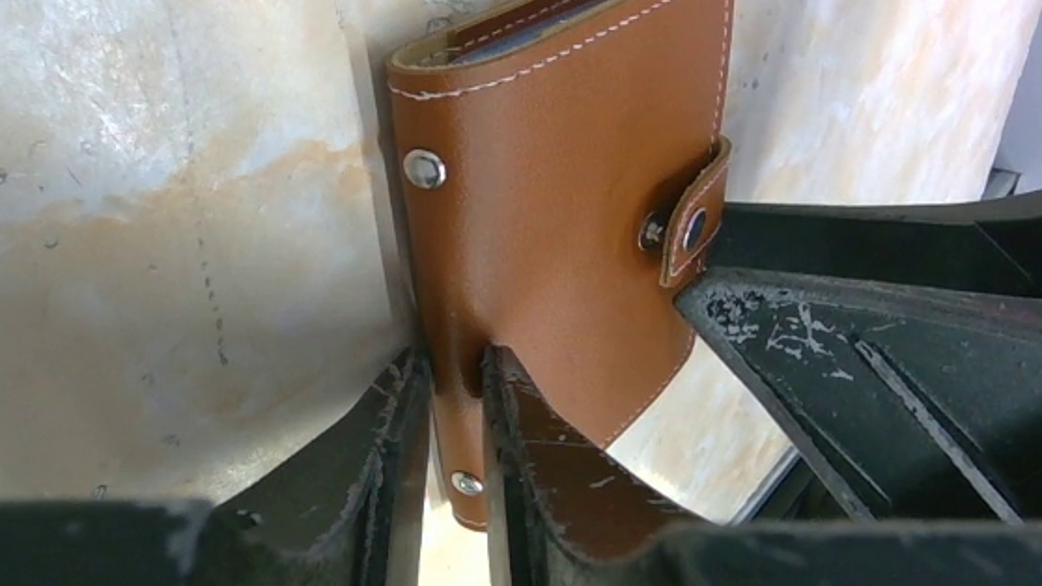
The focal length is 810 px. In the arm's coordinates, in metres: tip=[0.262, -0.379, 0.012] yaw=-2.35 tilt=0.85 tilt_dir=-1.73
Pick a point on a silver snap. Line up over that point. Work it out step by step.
Silver snap: pixel (421, 163)
Going straight down, the gripper lands at: (448, 365)
Offset right in the image ≈ -0.010 m
Offset up in the image ≈ 0.042 m
Image right, in the arm's axes = (cos(yaw), sin(yaw)) = (cos(-2.35), sin(-2.35)) = (-0.703, -0.711)
Image up, in the arm's axes = (-sin(yaw), cos(yaw)) = (0.711, -0.703)
Move = offset right × image right + offset up × image up = -0.010 × (-0.703, -0.711) + 0.042 × (0.711, -0.703) = (0.037, -0.022) m
New position = tip + move = (0.262, -0.379) + (0.037, -0.022) = (0.299, -0.401) m
Distance to move = √(0.037² + (-0.022)²) = 0.043 m
Lined up before the move (within 0.02 m)? 0.043 ≥ 0.02, so no
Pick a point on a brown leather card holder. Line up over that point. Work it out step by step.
Brown leather card holder: pixel (564, 157)
Going straight down, the gripper lands at: (448, 365)
Offset right in the image ≈ 0.017 m
Offset up in the image ≈ 0.038 m
Image right, in the arm's axes = (cos(yaw), sin(yaw)) = (cos(-2.35), sin(-2.35)) = (-0.703, -0.711)
Image up, in the arm's axes = (-sin(yaw), cos(yaw)) = (0.711, -0.703)
Move = offset right × image right + offset up × image up = 0.017 × (-0.703, -0.711) + 0.038 × (0.711, -0.703) = (0.015, -0.039) m
New position = tip + move = (0.262, -0.379) + (0.015, -0.039) = (0.277, -0.418) m
Distance to move = √(0.015² + (-0.039)²) = 0.042 m
Lined up before the move (within 0.02 m)? 0.042 ≥ 0.02, so no
